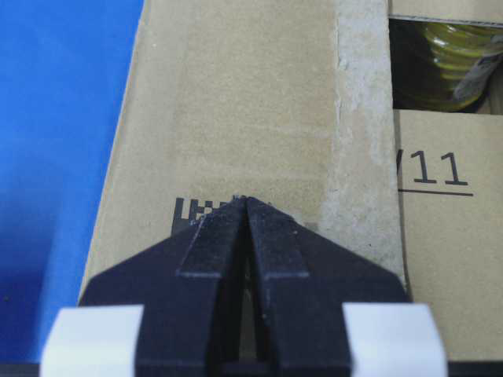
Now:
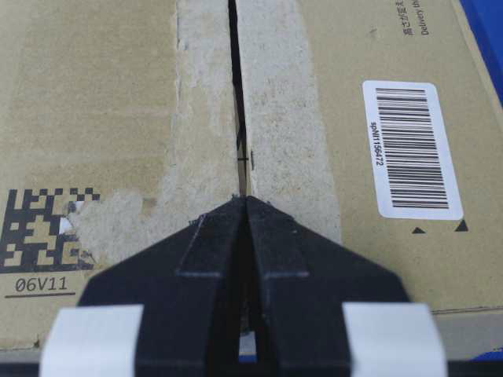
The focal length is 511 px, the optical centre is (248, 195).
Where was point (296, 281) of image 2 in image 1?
on the gripper
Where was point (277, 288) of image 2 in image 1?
on the gripper
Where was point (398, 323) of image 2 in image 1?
on the gripper
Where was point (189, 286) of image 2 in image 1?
on the gripper
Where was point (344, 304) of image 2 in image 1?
on the gripper
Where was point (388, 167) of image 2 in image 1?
out of view
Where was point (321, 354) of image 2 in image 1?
on the gripper
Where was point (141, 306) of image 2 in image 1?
on the gripper
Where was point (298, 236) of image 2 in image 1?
on the gripper
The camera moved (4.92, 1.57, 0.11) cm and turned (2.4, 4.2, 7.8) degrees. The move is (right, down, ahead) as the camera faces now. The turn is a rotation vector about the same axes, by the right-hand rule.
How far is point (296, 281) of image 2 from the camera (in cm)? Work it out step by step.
Same point in image 1: it moves with the camera, so can't triangulate
Depth by eye ≈ 9.3 cm
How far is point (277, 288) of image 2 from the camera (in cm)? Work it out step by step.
Same point in image 1: it moves with the camera, so can't triangulate
Depth by eye ≈ 8.9 cm
